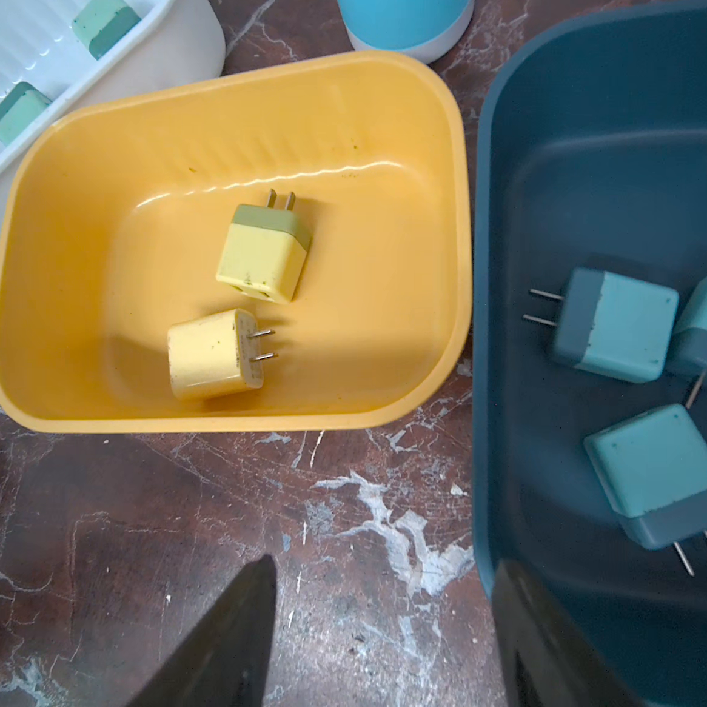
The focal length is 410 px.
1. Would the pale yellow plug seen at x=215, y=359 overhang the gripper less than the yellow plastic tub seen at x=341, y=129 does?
yes
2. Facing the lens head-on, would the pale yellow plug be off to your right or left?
right
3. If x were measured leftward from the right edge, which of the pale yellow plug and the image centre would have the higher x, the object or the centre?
the object
